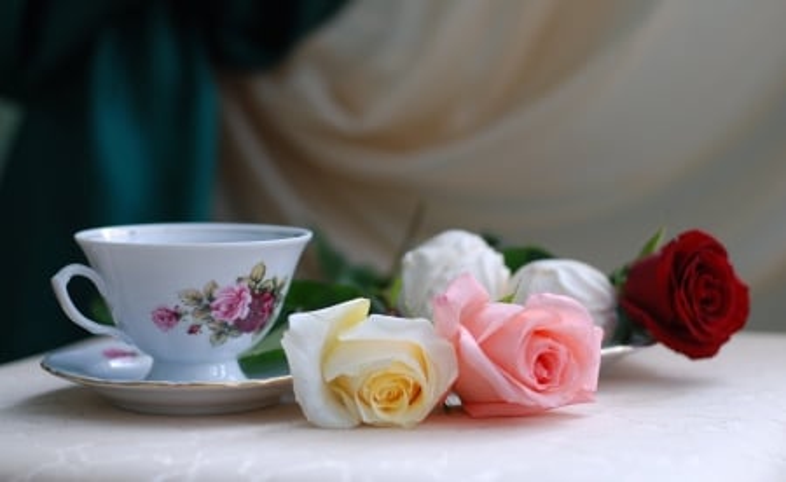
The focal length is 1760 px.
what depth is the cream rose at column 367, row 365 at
683 millimetres.
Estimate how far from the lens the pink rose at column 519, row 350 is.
684 millimetres.
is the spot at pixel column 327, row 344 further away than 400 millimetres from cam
Yes.
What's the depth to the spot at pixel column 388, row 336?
686 millimetres.
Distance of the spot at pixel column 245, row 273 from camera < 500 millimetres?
No.
